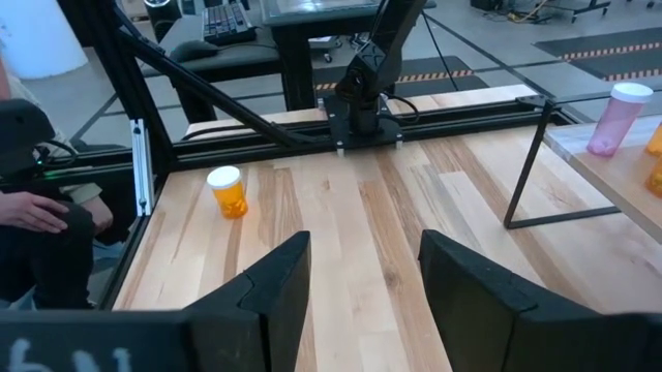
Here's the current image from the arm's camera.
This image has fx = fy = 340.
Someone told to hand over the right one of the pink bottle at pixel <631, 93> and the white cap at pixel <223, 177>, as seen in this photo, gives the pink bottle at pixel <631, 93>. Was that wrong?
No
After an up-down flip of the picture, where would the white cap at pixel <223, 177> sit relative to the pink bottle at pixel <631, 93>: right or left?
Left
If the gripper always grabs whichever remaining object is closest to the camera, would it grab the white cap at pixel <223, 177> earlier than the pink bottle at pixel <631, 93>?
No
Which of the pink bottle at pixel <631, 93> or the white cap at pixel <223, 177> survives longer if the picture is cropped upward from its bottom?
The pink bottle
